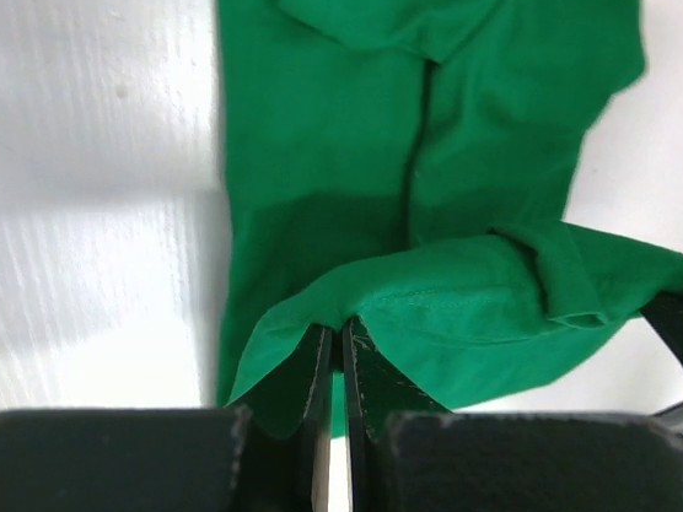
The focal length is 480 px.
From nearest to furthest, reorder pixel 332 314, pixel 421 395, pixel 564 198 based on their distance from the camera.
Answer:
pixel 421 395
pixel 332 314
pixel 564 198

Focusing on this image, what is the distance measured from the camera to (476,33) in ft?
0.690

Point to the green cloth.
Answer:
(439, 298)

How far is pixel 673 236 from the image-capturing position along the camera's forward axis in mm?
338

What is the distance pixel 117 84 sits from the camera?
0.529 ft

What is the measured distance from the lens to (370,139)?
0.689 feet

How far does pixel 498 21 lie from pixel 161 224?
0.168 m

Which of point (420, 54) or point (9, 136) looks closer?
point (9, 136)

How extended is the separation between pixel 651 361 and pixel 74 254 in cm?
44.7

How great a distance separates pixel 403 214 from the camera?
0.229m

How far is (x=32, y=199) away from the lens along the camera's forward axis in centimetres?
16.3

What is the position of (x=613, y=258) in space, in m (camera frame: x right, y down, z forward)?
(0.114, 0.001, 0.201)

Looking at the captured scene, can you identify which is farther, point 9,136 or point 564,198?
point 564,198

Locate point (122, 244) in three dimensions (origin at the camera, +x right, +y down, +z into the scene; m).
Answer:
(-0.084, -0.004, 0.182)

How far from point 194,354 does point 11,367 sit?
0.227 feet

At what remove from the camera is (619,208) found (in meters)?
0.297

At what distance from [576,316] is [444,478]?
0.185 m

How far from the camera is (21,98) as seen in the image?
15.1 centimetres
